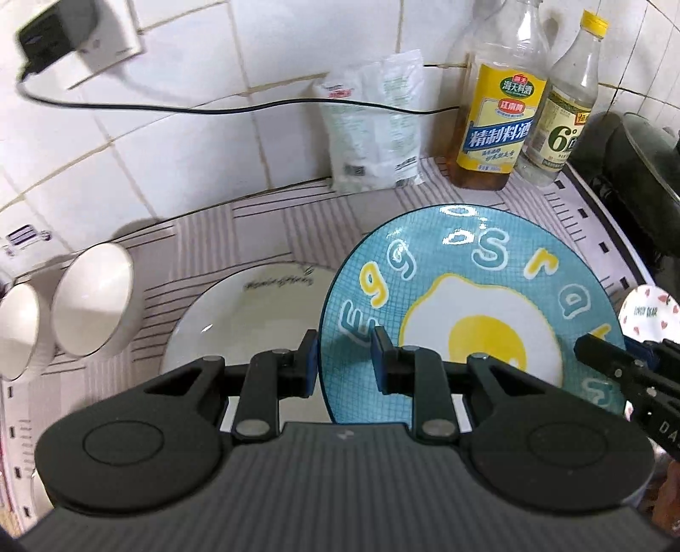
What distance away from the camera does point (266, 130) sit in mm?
298

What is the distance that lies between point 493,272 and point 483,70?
191 millimetres

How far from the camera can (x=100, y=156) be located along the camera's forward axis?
0.784ft

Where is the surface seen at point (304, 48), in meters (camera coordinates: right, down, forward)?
(-0.036, -0.191, 0.233)

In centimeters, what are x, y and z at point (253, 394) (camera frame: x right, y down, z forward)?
(-2.3, 3.4, 7.4)

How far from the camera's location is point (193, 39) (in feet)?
0.63

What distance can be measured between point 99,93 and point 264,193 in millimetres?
222

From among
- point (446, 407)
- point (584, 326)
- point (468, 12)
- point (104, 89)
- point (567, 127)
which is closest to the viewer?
point (446, 407)

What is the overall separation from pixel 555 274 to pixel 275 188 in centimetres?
30.9

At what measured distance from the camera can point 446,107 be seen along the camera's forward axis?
33.0 cm

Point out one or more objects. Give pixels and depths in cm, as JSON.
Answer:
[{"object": "white plate", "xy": [250, 314], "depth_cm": 25.3}, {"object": "blue egg plate", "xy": [476, 306], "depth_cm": 19.2}]

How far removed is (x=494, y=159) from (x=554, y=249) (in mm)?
159

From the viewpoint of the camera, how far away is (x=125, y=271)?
259 millimetres

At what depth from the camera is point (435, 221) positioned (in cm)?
20.1

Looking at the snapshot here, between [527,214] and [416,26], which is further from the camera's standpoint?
[527,214]

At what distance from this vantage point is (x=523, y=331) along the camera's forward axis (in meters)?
0.18

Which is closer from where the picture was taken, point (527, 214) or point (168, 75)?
point (168, 75)

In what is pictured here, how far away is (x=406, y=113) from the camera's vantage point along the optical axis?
0.904 feet
